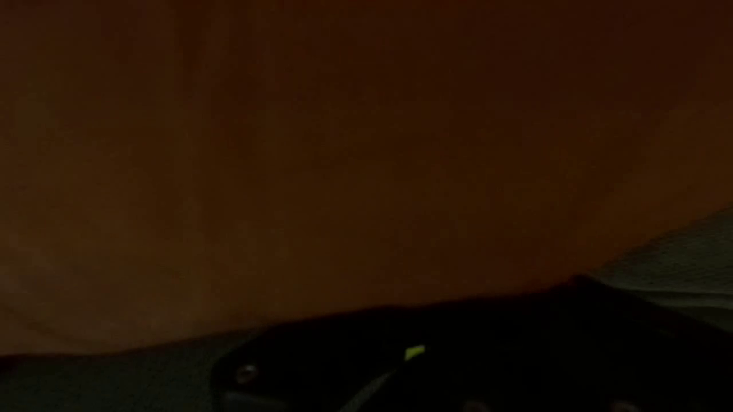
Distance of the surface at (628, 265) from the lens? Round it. Approximately 0.19 meters
